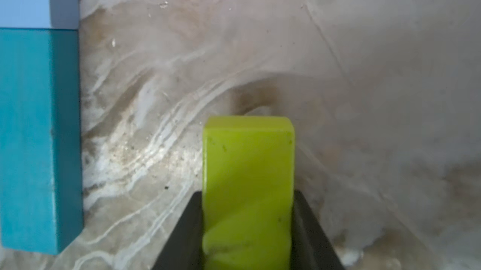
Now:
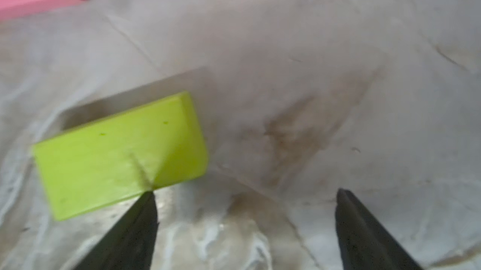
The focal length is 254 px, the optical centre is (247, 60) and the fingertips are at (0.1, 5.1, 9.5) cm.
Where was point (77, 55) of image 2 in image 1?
[263, 35]
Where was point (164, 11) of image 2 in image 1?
[369, 16]
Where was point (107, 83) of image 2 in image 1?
[286, 72]
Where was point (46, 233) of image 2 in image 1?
[184, 198]
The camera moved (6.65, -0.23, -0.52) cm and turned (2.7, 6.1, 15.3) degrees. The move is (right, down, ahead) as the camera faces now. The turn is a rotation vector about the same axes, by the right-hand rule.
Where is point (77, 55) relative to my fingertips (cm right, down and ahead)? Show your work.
Match in image 1: (263, 35)
Lens distortion: small
Without the rotation = (263, 35) rotated by (-2.7, -6.1, -15.3) degrees = (231, 47)
Parallax in x = 231 - 77 = 154 px
Pixels from centre = 231 - 247 = -16 px
Depth = (focal length × move right - pixels from centre × move ahead) / parallax = (254 × 6.65 - (-16) × (-0.52)) / 154 = (1689.1 - 8.32) / 154 = 1680.78 / 154 = 10.9 cm
Right of the camera = (x - centre x) × depth / focal length = (77 - 247) × 10.9 / 254 = -7.3 cm
Down from the camera = (y - centre y) × depth / focal length = (55 - 60) × 10.9 / 254 = -0.2 cm
From the fingertips = (right, down, depth) - fingertips = (-7.3, -0.2, 10.9) - (0.1, 5.1, 9.5) = (-7.4, -5.3, 1.4) cm
Between the fingers? no
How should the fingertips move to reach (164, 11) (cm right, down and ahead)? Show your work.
Match in image 1: (369, 16)
Lens distortion: small
Without the rotation = (369, 16) rotated by (-2.7, -6.1, -15.3) degrees = (323, 4)
Parallax in x = 323 - 164 = 159 px
Pixels from centre = 323 - 247 = 76 px
Depth = (focal length × move right - pixels from centre × move ahead) / parallax = (254 × 6.65 - 76 × (-0.52)) / 159 = (1689.1 - (-39.52)) / 159 = 1728.62 / 159 = 10.9 cm
Right of the camera ≈ -3.6 cm
Down from the camera ≈ -1.9 cm
From the fingertips = (right, down, depth) - fingertips = (-3.6, -1.9, 10.9) - (0.1, 5.1, 9.5) = (-3.7, -7.0, 1.4) cm
Between the fingers? no
